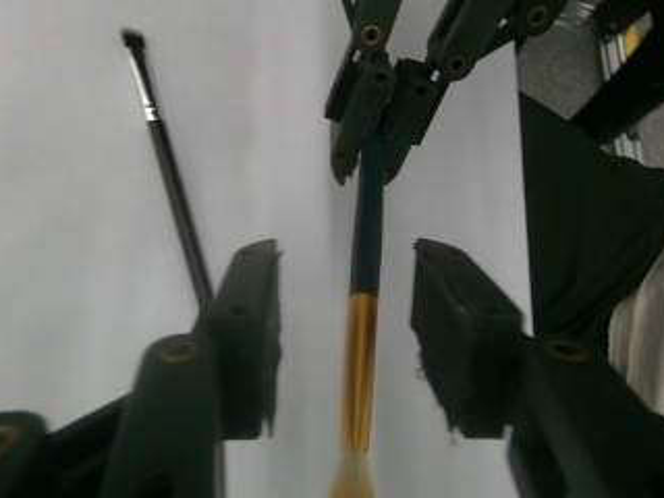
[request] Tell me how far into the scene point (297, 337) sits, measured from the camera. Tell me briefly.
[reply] The camera is 0.199 m from point (297, 337).
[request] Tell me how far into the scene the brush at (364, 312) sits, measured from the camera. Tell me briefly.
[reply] The camera is 0.110 m from the brush at (364, 312).
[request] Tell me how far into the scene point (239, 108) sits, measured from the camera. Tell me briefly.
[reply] The camera is 0.220 m from point (239, 108).
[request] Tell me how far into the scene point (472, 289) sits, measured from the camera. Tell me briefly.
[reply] The camera is 0.085 m from point (472, 289).
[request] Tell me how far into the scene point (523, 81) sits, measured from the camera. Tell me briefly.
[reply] The camera is 1.170 m from point (523, 81).
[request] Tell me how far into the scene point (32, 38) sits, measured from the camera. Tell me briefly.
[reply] The camera is 0.199 m from point (32, 38).
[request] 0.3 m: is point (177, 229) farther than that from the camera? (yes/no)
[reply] no
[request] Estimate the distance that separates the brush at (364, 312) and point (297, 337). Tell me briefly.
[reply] My estimate is 0.094 m.
